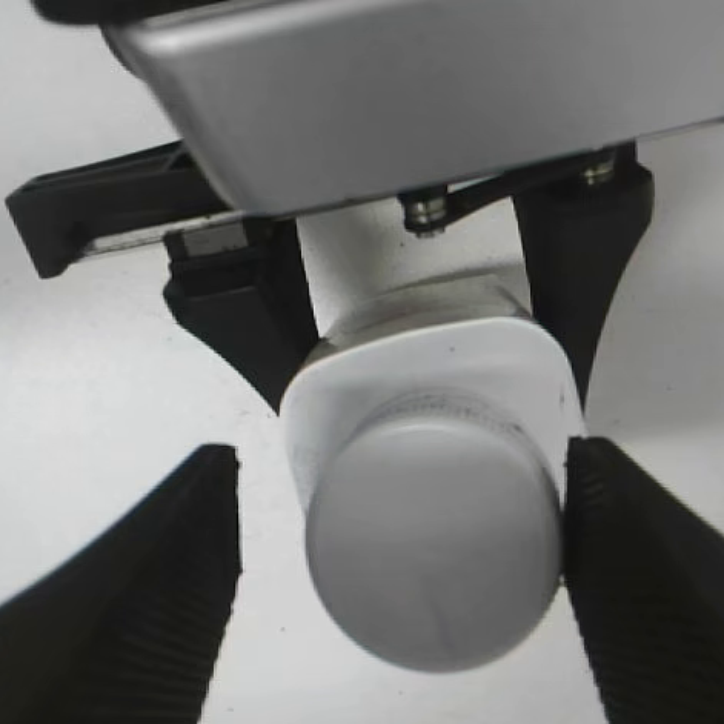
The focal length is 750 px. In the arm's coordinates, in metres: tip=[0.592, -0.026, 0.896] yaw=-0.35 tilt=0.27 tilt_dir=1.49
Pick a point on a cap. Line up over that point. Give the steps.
Cap: at (428, 563)
Where the gripper would land: (402, 499)
Gap right in the image ≈ 0.004 m
Gap up in the image ≈ -0.006 m
Image right, in the arm's axes = (cos(yaw), sin(yaw)) = (cos(-0.35), sin(-0.35)) = (0.939, -0.343)
Image up, in the arm's axes = (-sin(yaw), cos(yaw)) = (0.343, 0.939)
Move = gap right × image right + gap up × image up = 0.004 × (0.939, -0.343) + (-0.006) × (0.343, 0.939) = (0.002, -0.007) m
New position = tip + move = (0.592, -0.026) + (0.002, -0.007) = (0.594, -0.033) m
Distance to move = √(0.002² + (-0.007)²) = 0.007 m
Lined up already (within 0.02 m)? 0.007 < 0.02, so yes
